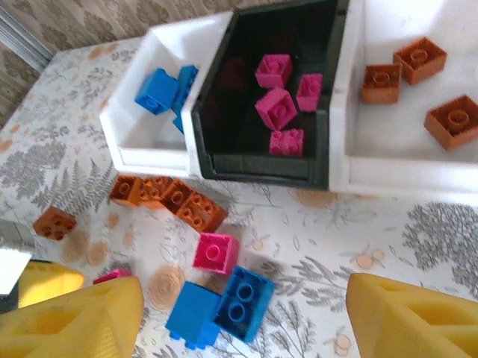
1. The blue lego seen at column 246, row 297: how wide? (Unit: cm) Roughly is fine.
That'd be about 4 cm.
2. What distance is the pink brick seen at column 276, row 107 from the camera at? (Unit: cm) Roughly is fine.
29 cm.
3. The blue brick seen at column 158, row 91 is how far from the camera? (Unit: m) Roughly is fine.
It's about 0.33 m away.
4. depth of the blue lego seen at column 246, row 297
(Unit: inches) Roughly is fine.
9 in.
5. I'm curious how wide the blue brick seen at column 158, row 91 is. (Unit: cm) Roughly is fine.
It measures about 4 cm.
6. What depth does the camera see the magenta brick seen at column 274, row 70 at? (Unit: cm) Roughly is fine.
Close to 32 cm.
